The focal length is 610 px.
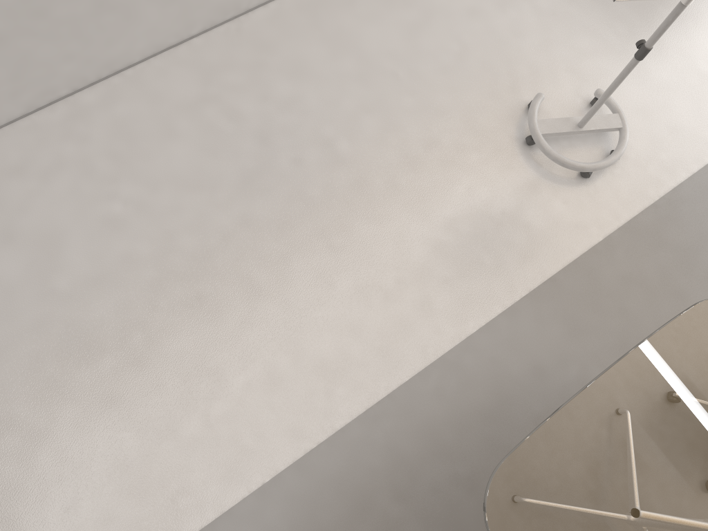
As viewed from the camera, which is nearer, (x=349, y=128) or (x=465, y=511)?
(x=465, y=511)

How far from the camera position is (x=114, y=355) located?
267 centimetres

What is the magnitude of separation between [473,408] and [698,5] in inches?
114

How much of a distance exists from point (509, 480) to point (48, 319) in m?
2.03

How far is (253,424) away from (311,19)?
2.17 meters

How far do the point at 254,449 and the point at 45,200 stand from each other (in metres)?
1.51

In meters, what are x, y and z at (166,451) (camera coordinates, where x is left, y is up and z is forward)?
(0.79, -0.78, 2.57)

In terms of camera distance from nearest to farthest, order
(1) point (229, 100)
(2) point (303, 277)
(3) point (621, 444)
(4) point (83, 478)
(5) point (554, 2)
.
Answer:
(3) point (621, 444), (4) point (83, 478), (2) point (303, 277), (1) point (229, 100), (5) point (554, 2)

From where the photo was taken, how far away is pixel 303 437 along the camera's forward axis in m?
2.65

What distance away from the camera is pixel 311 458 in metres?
2.62

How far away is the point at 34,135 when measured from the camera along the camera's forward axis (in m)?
2.96

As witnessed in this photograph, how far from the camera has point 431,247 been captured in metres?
3.01

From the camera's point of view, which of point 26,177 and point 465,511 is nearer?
point 465,511

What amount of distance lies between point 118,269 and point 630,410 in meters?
2.19

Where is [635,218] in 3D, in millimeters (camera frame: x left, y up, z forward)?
(-1462, 242, 3182)

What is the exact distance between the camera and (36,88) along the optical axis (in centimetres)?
290

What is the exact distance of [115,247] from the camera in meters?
2.83

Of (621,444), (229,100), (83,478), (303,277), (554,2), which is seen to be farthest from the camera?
(554,2)

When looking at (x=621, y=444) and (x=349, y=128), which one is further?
(x=349, y=128)

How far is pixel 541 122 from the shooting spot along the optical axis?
319 centimetres

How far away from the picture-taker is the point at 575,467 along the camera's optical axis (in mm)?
2011

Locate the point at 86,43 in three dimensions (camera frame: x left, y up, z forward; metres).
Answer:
(1.25, 1.03, 2.86)

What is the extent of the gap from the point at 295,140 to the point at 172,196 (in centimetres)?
67
